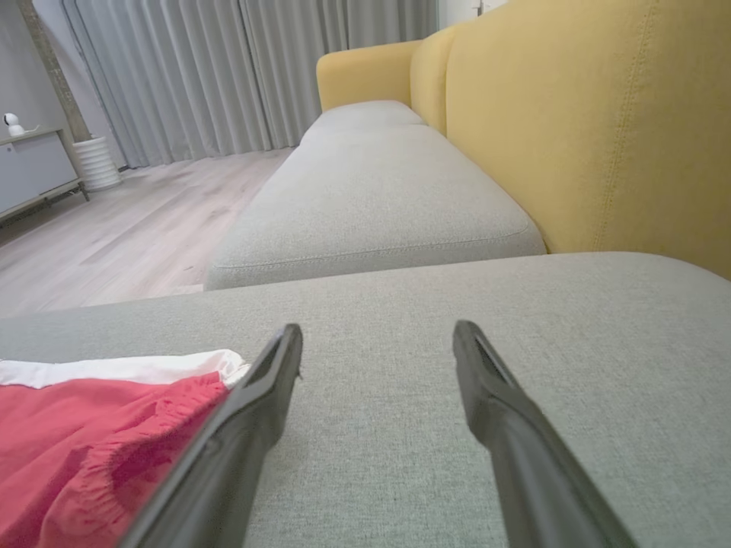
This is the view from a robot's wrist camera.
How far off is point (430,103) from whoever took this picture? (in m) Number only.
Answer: 1.68
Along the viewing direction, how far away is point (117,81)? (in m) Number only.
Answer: 3.44
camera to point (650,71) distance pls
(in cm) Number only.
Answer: 42
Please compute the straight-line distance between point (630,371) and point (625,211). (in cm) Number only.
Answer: 33
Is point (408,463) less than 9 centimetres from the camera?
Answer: no
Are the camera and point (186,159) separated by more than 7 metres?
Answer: no
